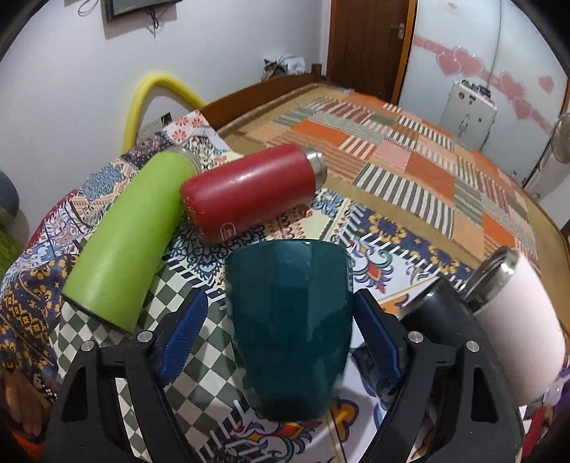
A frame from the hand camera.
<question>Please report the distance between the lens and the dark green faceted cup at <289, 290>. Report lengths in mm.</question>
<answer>around 88 mm</answer>
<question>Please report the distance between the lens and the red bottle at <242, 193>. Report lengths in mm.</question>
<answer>around 161 mm</answer>
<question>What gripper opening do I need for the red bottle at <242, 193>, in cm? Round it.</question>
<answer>around 6 cm</answer>
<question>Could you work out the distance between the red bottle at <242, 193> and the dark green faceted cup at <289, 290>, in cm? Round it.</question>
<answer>around 10 cm</answer>
